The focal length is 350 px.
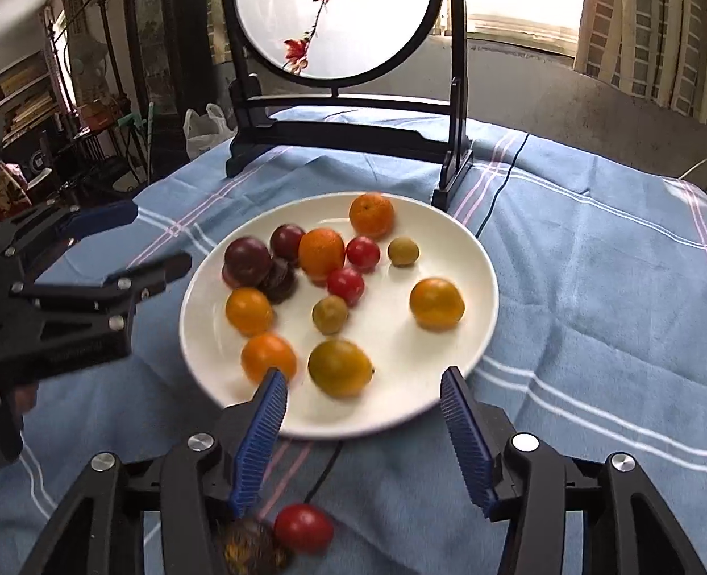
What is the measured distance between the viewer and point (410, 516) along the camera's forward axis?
6.63 inches

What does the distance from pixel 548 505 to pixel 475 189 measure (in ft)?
1.368

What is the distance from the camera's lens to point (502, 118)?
36.18 inches

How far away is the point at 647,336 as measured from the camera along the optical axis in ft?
0.745

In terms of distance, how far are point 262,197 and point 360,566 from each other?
41.2 centimetres

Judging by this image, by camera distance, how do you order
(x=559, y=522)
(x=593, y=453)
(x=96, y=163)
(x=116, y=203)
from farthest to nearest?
(x=96, y=163)
(x=116, y=203)
(x=593, y=453)
(x=559, y=522)

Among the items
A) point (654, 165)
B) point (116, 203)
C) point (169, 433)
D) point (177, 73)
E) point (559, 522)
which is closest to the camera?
point (559, 522)

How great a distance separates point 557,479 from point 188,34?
173.0 cm

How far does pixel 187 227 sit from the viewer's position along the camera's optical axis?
0.417 meters

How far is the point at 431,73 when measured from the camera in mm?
941

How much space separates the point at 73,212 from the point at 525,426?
13.08 inches

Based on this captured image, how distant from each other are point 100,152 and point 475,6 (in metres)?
3.409

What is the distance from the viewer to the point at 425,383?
22.2cm

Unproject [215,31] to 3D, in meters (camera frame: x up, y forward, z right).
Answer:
(0.892, 0.913, -0.494)

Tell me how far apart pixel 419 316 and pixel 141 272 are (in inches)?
7.32

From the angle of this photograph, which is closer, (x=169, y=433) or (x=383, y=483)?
(x=383, y=483)

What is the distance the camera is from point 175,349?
10.96 inches

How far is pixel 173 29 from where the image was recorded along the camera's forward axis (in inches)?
41.66

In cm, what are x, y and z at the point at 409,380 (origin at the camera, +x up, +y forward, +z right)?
(-6.3, 23.1, 3.8)

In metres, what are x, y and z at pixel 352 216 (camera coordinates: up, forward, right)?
(0.069, 0.334, -0.001)

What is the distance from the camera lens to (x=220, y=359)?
25.5 centimetres

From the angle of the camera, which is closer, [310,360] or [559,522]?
[559,522]

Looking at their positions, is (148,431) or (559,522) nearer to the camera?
(559,522)
